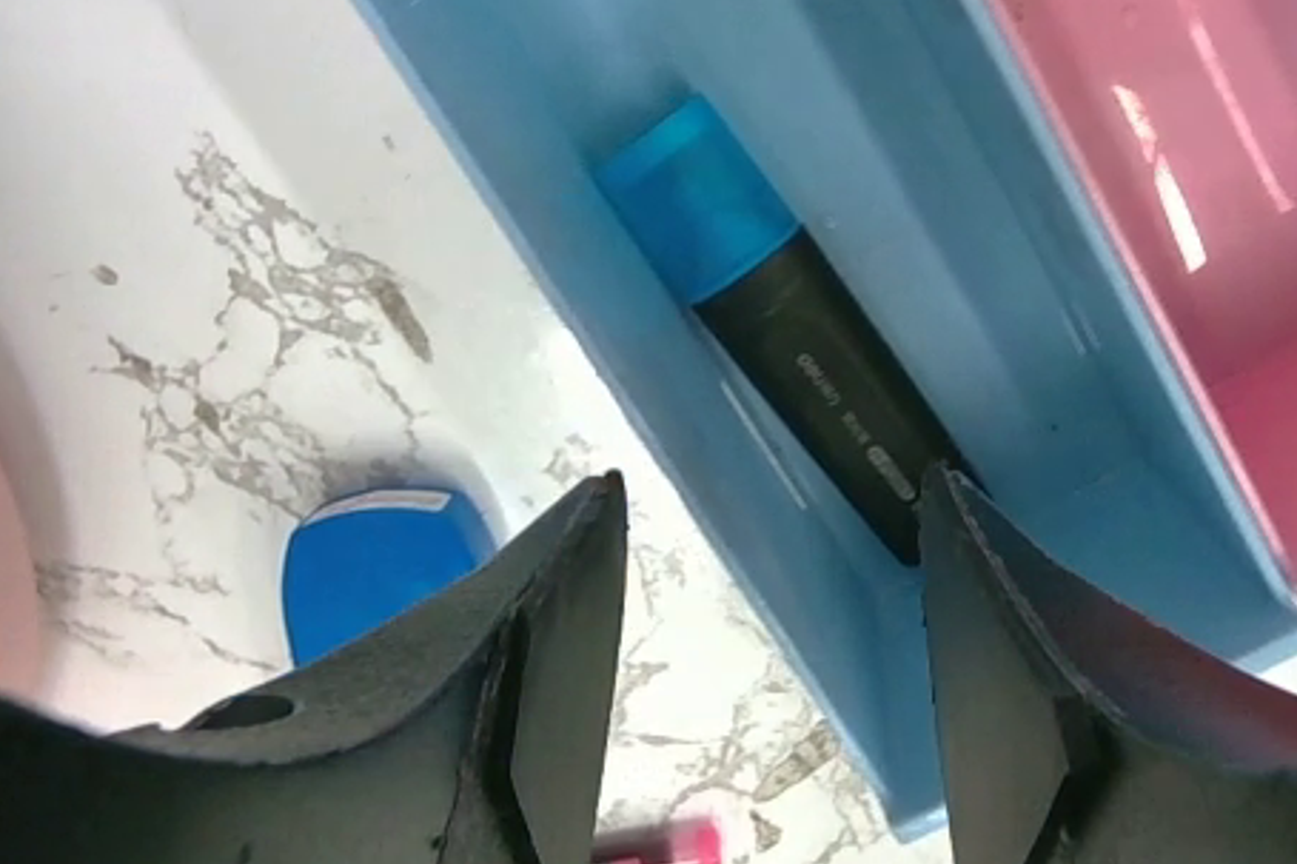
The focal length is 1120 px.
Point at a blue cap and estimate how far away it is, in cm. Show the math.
Pixel: (688, 189)
Edge pixels: (645, 131), (746, 273)
Span in the image = √((746 - 645)² + (273 - 131)²) = 174 px
Real span ≈ 3.2 cm
Depth = focal length · real span / span in the image = 1120 · 3.2 / 174 = 20.6 cm
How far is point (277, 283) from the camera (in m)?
0.23
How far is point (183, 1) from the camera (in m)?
0.22
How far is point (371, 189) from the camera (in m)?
0.23
